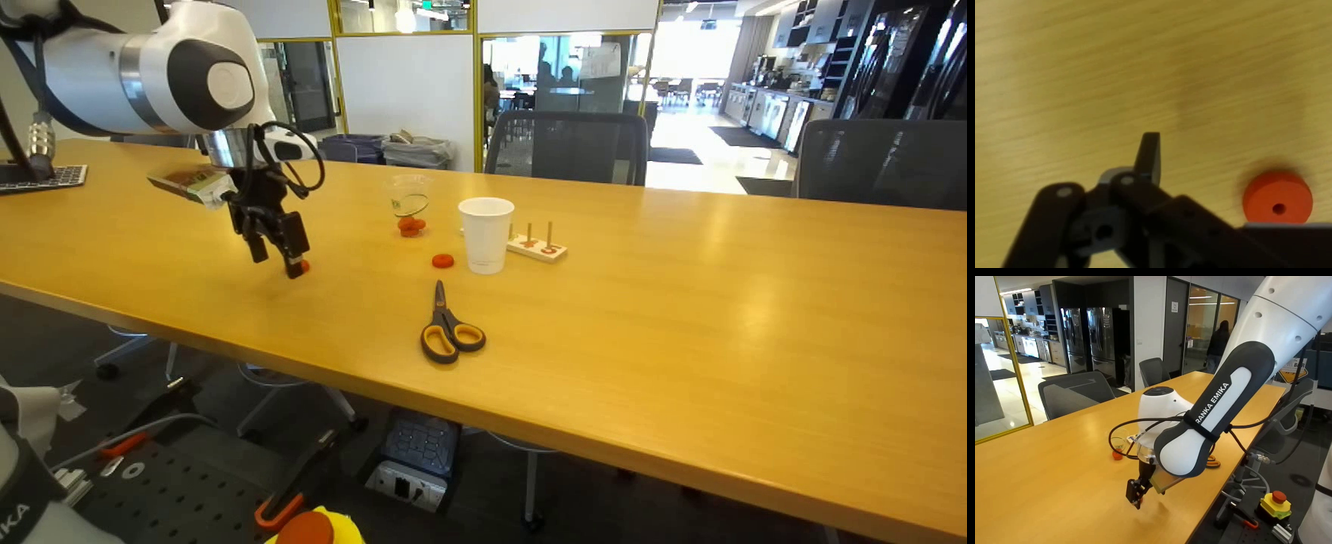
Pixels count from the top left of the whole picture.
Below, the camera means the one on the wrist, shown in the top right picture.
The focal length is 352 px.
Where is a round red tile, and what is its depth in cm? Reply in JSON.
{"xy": [1278, 196], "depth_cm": 18.7}
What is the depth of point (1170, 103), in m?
0.179
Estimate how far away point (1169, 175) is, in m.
0.193
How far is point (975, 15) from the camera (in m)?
0.162
